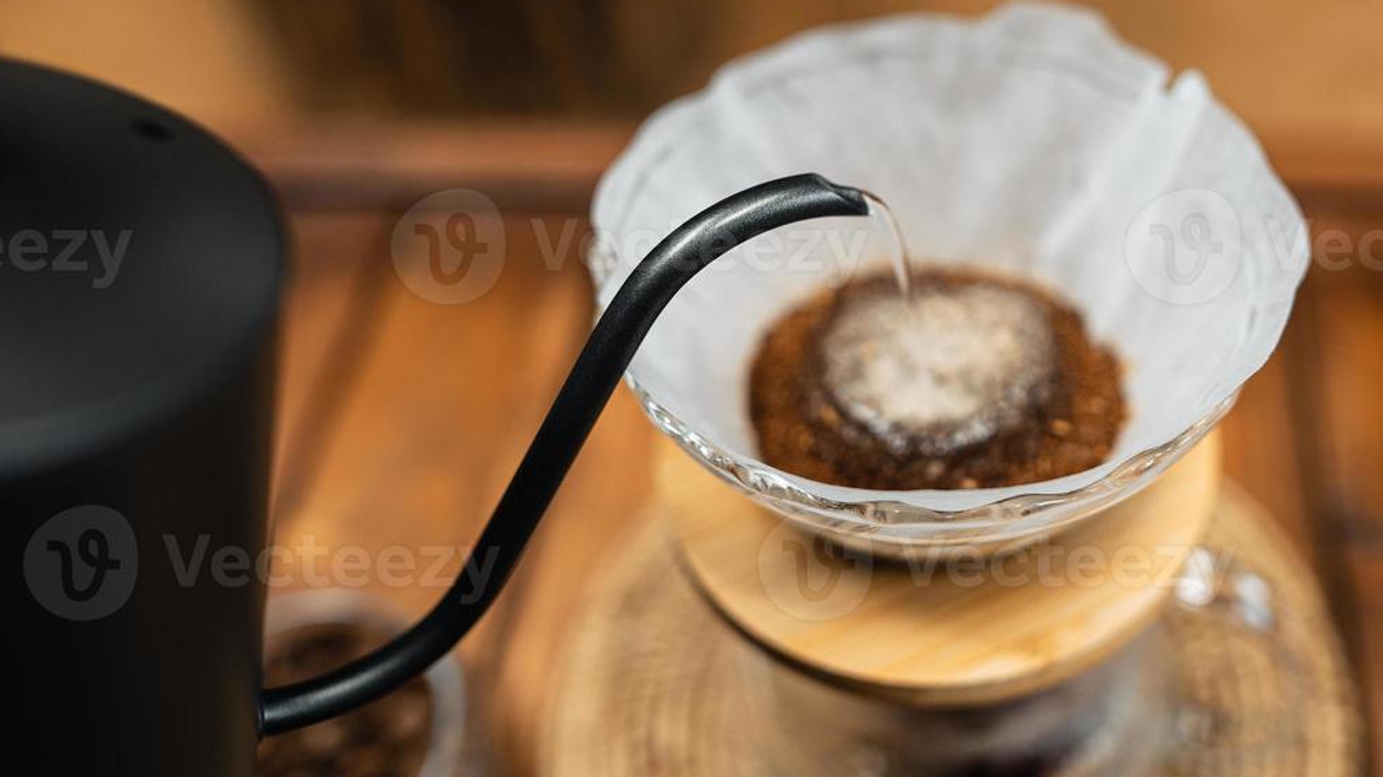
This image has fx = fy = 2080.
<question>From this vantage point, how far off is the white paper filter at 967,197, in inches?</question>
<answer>The depth of the white paper filter at 967,197 is 14.8 inches.</answer>
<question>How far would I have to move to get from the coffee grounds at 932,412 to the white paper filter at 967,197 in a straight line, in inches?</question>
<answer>The actual distance between the coffee grounds at 932,412 and the white paper filter at 967,197 is close to 2.2 inches.</answer>
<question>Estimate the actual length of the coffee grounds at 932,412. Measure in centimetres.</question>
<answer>Judging from the image, the coffee grounds at 932,412 is about 6.1 centimetres long.</answer>
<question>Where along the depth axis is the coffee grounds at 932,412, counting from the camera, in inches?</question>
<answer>Measured from the camera, the coffee grounds at 932,412 is 13.2 inches away.</answer>
